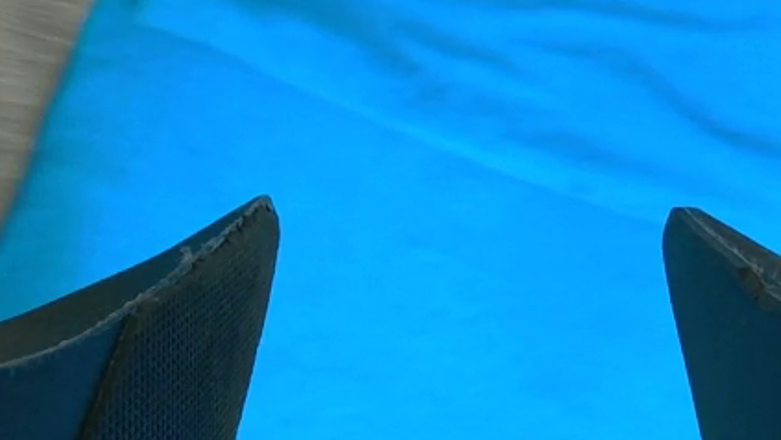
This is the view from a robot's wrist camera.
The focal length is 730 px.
remaining gripper advance to the turquoise cloth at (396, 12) (centimeters)	10.9
the turquoise cloth left/right of gripper	left
